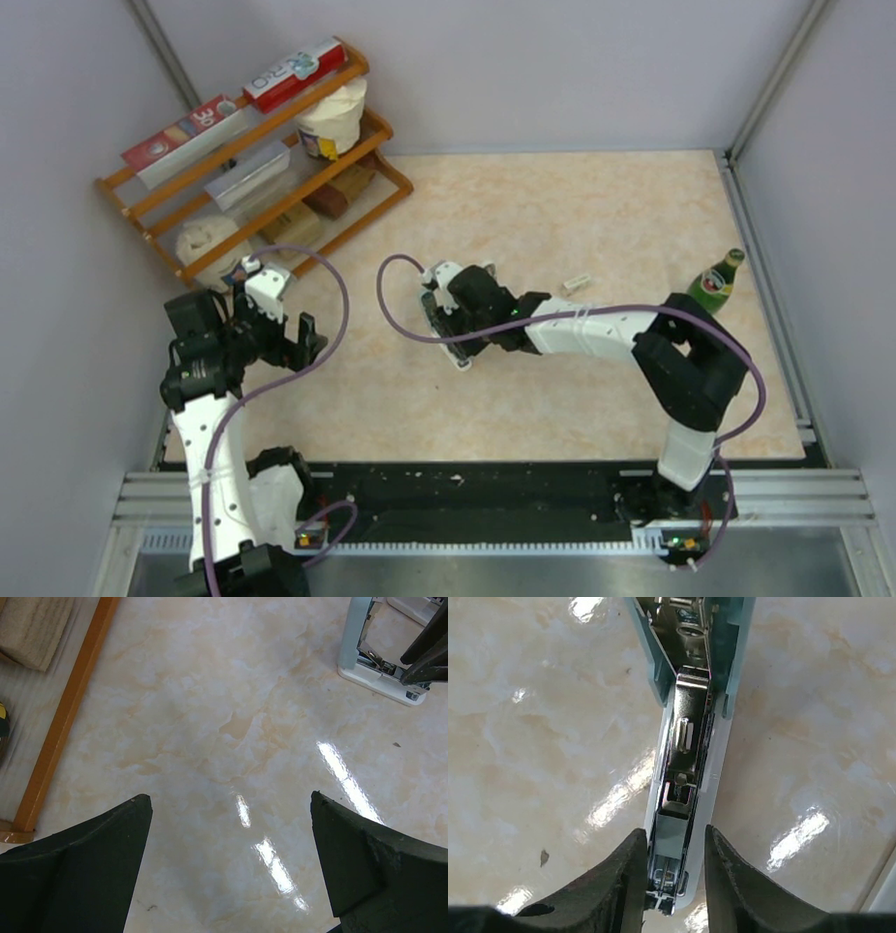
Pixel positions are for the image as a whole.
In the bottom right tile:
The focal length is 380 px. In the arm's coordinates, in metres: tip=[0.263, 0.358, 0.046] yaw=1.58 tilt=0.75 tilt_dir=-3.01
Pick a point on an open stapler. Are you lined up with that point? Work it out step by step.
Open stapler: at (686, 693)
Going straight down, the gripper lands at: (677, 834)
Offset right in the image: about 0.004 m
Offset up in the image: about 0.053 m
Image right, in the arm's axes = (cos(yaw), sin(yaw)) = (cos(1.58), sin(1.58)) = (-0.009, 1.000)
Image up, in the arm's axes = (-sin(yaw), cos(yaw)) = (-1.000, -0.009)
Move = offset right * image right + offset up * image up = 0.004 * (-0.009, 1.000) + 0.053 * (-1.000, -0.009) = (-0.053, 0.004) m
New position = tip + move = (0.263, 0.358) + (-0.053, 0.004) = (0.210, 0.362) m
Distance to move = sqrt((-0.053)^2 + 0.004^2) = 0.053 m
Lined up (within 0.02 m)? 0.053 >= 0.02, so no
